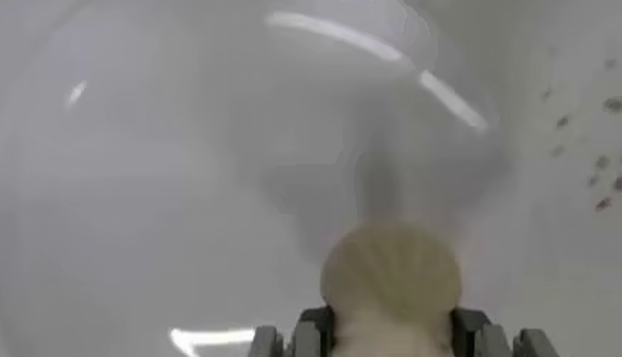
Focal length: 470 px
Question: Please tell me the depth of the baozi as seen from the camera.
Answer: Around 8.6 inches

